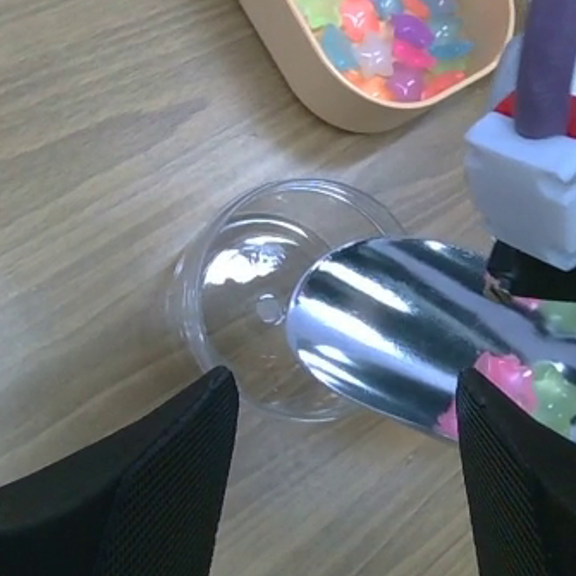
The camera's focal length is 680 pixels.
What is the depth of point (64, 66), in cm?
25.4
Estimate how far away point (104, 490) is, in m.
0.082
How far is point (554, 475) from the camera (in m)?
0.086
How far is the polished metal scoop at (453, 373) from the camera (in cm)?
20.8
